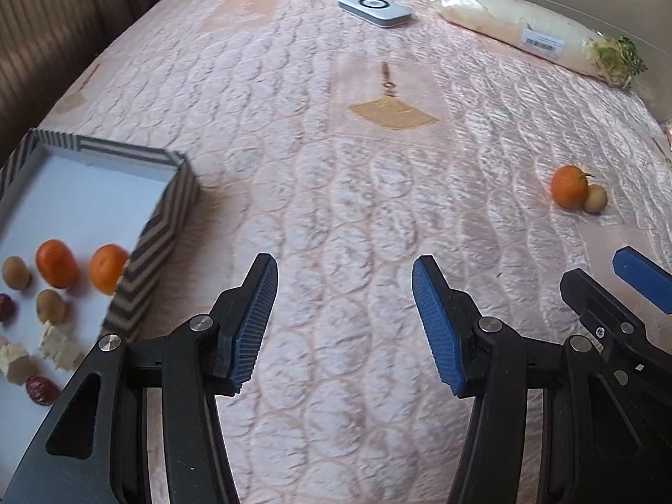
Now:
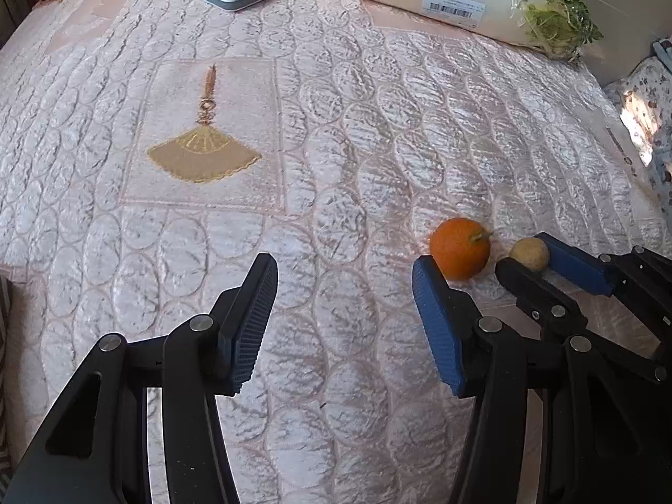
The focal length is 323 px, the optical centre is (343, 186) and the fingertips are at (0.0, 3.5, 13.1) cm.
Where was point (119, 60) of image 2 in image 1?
[295, 45]
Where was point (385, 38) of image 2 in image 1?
[498, 61]
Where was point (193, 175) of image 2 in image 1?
[390, 125]
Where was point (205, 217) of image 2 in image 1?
[406, 150]
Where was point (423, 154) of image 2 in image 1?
[536, 133]
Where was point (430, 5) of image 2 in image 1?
[527, 40]
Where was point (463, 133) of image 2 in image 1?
[558, 125]
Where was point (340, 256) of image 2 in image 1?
[499, 182]
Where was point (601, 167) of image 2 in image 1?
[648, 159]
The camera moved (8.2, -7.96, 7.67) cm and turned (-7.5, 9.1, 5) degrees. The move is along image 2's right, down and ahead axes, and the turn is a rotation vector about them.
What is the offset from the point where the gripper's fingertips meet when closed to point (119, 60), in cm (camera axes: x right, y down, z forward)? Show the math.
Same point in image 1: (295, 45)
Lens distortion: too large to triangulate
Estimated depth ≈ 22.3 cm
Right of the camera ≈ -20.2 cm
Down from the camera ≈ -11.4 cm
Offset = (right, down, depth) − fingertips = (-20.2, -11.4, 22.3) − (0.0, 3.5, 13.1) = (-20.2, -14.9, 9.2) cm
Between the fingers? no
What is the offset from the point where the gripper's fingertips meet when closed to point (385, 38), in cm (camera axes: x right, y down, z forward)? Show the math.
Same point in image 1: (498, 61)
Lens distortion: too large to triangulate
Estimated depth ≈ 26.7 cm
Right of the camera ≈ 3.8 cm
Down from the camera ≈ -13.3 cm
Offset = (right, down, depth) − fingertips = (3.8, -13.3, 26.7) − (0.0, 3.5, 13.1) = (3.8, -16.8, 13.6) cm
Between the fingers? no
